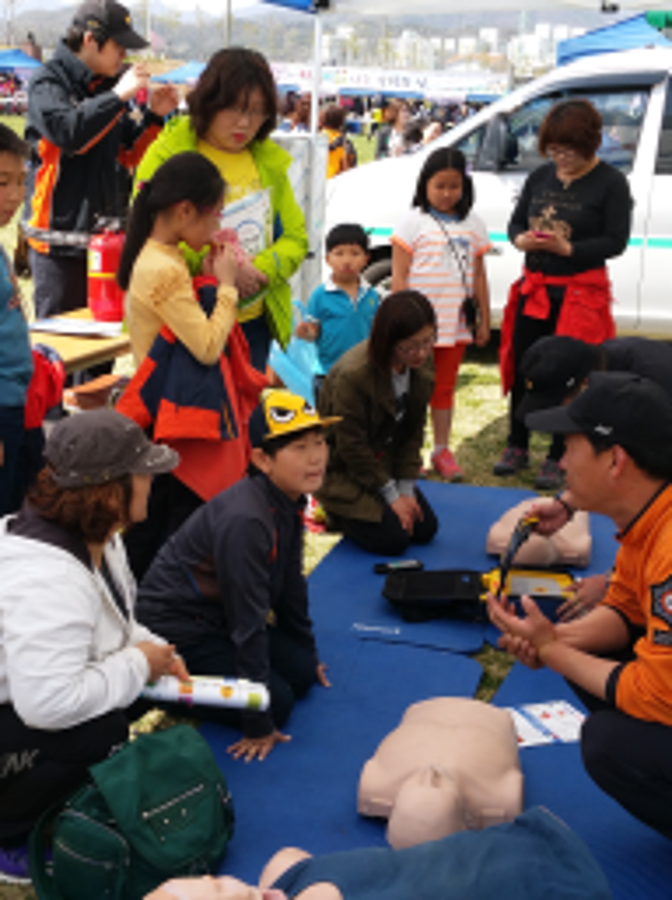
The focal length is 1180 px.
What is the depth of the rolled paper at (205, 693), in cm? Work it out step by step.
Edges: (145, 686), (270, 697)
Physical size ≈ 30.8 cm
Size in pixels = √((270 - 145)² + (697 - 686)²) = 125 px
Distance from the camera = focal length × physical size / size in pixels = 1180 × 30.8 / 125 = 290.8 cm
